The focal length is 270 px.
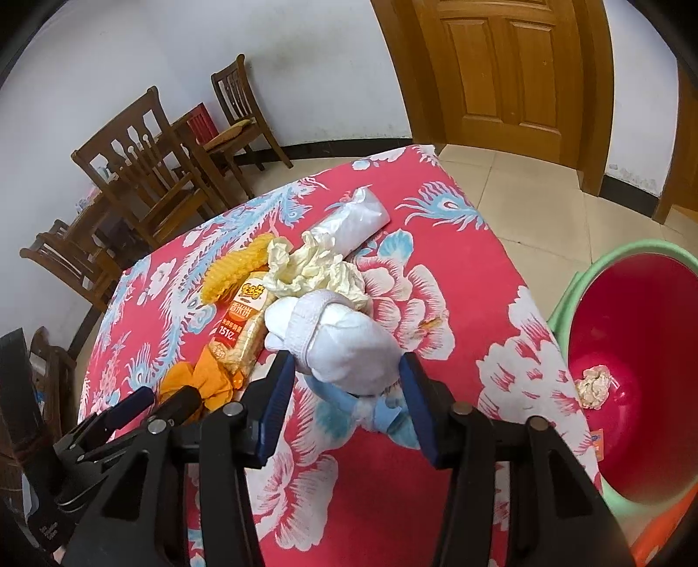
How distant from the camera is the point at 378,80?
3.347ft

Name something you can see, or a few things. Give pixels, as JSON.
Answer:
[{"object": "red bin", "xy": [646, 332]}]

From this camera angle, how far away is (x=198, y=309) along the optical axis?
243mm

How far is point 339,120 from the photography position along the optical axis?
1348 mm

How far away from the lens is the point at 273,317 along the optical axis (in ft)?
0.469

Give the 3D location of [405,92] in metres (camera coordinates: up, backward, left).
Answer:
(0.920, -0.987, -0.270)

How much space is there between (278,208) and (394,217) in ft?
0.491

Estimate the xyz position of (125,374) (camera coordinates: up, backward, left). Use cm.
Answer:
(-10.2, -22.4, 26.2)

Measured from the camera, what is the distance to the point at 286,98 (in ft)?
4.434

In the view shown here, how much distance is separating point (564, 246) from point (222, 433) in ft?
3.506

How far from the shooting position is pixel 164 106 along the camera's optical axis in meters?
1.743

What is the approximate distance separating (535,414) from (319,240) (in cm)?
17.9

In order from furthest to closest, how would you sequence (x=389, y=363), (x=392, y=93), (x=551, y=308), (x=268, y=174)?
(x=268, y=174), (x=392, y=93), (x=551, y=308), (x=389, y=363)

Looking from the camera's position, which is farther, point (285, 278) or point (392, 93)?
point (392, 93)

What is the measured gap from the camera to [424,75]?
3.112ft

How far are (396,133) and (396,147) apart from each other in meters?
0.088

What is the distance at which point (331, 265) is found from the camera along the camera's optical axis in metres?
0.165

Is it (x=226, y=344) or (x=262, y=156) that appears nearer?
(x=226, y=344)
